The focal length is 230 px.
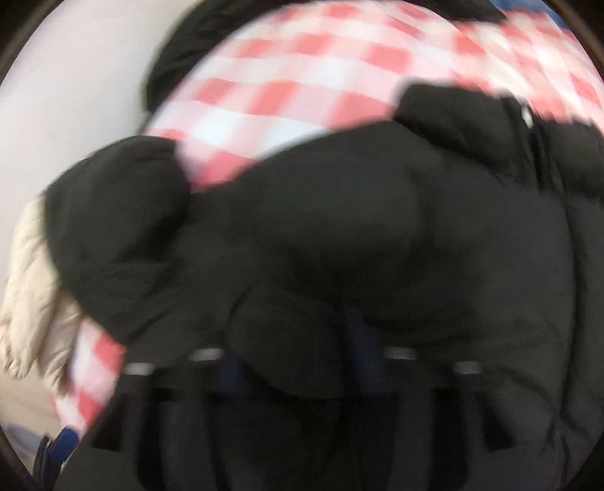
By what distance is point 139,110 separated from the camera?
1.198ft

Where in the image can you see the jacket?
(321, 234)

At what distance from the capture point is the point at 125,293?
94 mm

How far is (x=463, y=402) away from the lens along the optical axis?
4.6cm
